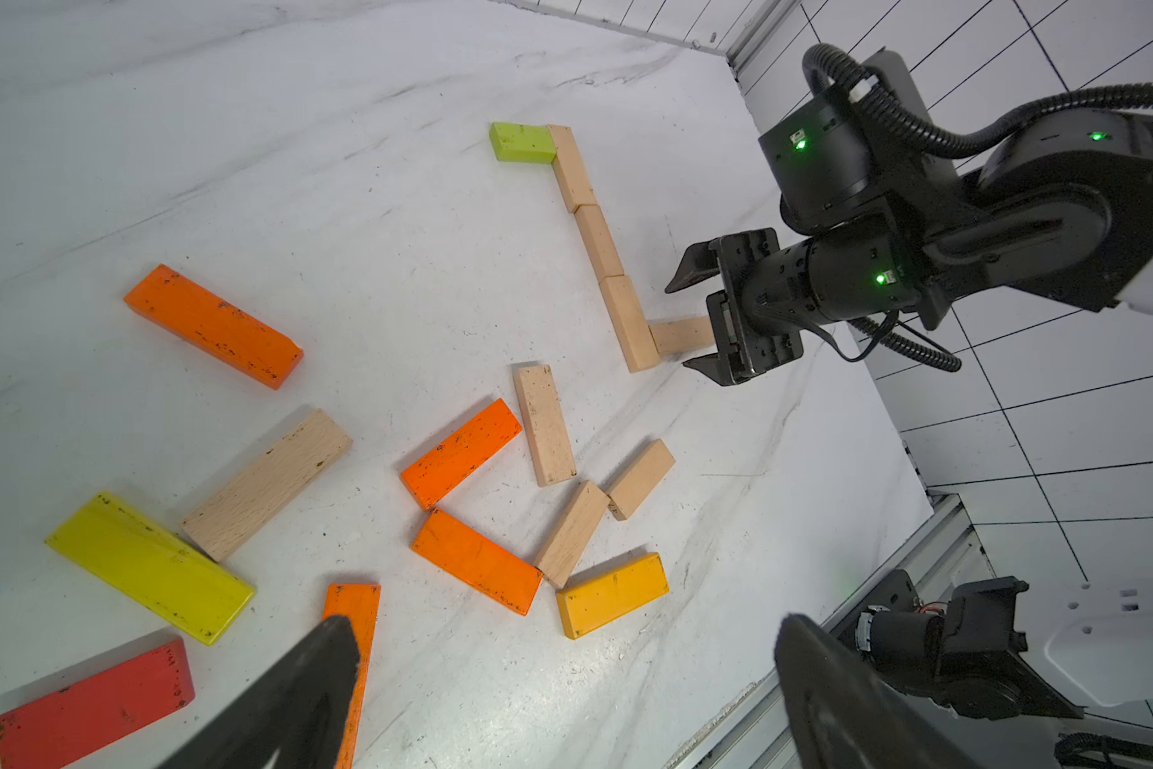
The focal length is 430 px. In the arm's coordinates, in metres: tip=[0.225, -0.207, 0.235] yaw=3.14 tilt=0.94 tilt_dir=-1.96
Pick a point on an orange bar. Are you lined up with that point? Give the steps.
Orange bar: at (433, 476)
Going straight down, the gripper lands at: (394, 593)
Gap right in the image ≈ 0.015 m
Gap up in the image ≈ 0.068 m
Image right, in the arm's axes = (cos(yaw), sin(yaw)) = (cos(3.14), sin(3.14)) = (-1.000, 0.002)
Image up, in the arm's axes = (-sin(yaw), cos(yaw)) = (-0.002, -1.000)
Move = gap right · image right + gap up · image up = 0.015 · (-1.000, 0.002) + 0.068 · (-0.002, -1.000) = (-0.015, -0.068) m
New position = tip + move = (0.225, -0.207) + (-0.015, -0.068) = (0.210, -0.275) m
Distance to move = √((-0.015)² + (-0.068)²) = 0.070 m
Lined up (within 0.02 m)? 0.070 ≥ 0.02, so no
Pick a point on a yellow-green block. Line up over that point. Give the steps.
Yellow-green block: at (107, 538)
Going straight down, the gripper lands at: (394, 593)
Gap right in the image ≈ -0.143 m
Gap up in the image ≈ 0.027 m
Image right, in the arm's axes = (cos(yaw), sin(yaw)) = (cos(3.14), sin(3.14)) = (-1.000, 0.002)
Image up, in the arm's axes = (-sin(yaw), cos(yaw)) = (-0.002, -1.000)
Move = gap right · image right + gap up · image up = -0.143 · (-1.000, 0.002) + 0.027 · (-0.002, -1.000) = (0.143, -0.027) m
New position = tip + move = (0.225, -0.207) + (0.143, -0.027) = (0.368, -0.234) m
Distance to move = √(0.143² + (-0.027)²) = 0.146 m
Lined up already (within 0.02 m)? 0.146 ≥ 0.02, so no
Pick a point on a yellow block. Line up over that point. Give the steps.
Yellow block: at (614, 594)
Going straight down, the gripper lands at: (394, 593)
Gap right in the image ≈ 0.154 m
Gap up in the image ≈ -0.003 m
Image right, in the arm's axes = (cos(yaw), sin(yaw)) = (cos(3.14), sin(3.14)) = (-1.000, 0.002)
Image up, in the arm's axes = (-sin(yaw), cos(yaw)) = (-0.002, -1.000)
Move = gap right · image right + gap up · image up = 0.154 · (-1.000, 0.002) + (-0.003) · (-0.002, -1.000) = (-0.154, 0.003) m
New position = tip + move = (0.225, -0.207) + (-0.154, 0.003) = (0.071, -0.204) m
Distance to move = √((-0.154)² + 0.003²) = 0.154 m
Lined up already (within 0.02 m)? 0.154 ≥ 0.02, so no
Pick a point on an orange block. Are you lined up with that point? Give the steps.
Orange block: at (167, 299)
Going straight down, the gripper lands at: (394, 593)
Gap right in the image ≈ -0.150 m
Gap up in the image ≈ 0.153 m
Image right, in the arm's axes = (cos(yaw), sin(yaw)) = (cos(3.14), sin(3.14)) = (-1.000, 0.002)
Image up, in the arm's axes = (-sin(yaw), cos(yaw)) = (-0.002, -1.000)
Move = gap right · image right + gap up · image up = -0.150 · (-1.000, 0.002) + 0.153 · (-0.002, -1.000) = (0.150, -0.153) m
New position = tip + move = (0.225, -0.207) + (0.150, -0.153) = (0.375, -0.360) m
Distance to move = √(0.150² + (-0.153)²) = 0.214 m
Lined up (within 0.02 m)? 0.214 ≥ 0.02, so no
